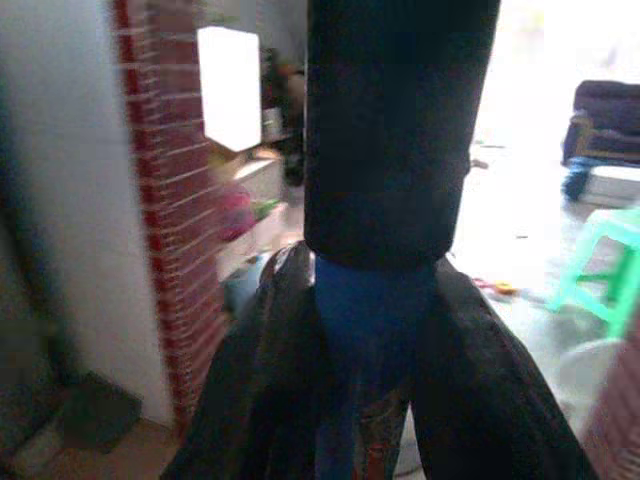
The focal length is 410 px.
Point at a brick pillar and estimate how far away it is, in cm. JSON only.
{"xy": [154, 32], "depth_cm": 61.7}
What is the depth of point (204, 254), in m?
0.869
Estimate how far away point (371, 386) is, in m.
0.074
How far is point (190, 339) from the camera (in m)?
0.896
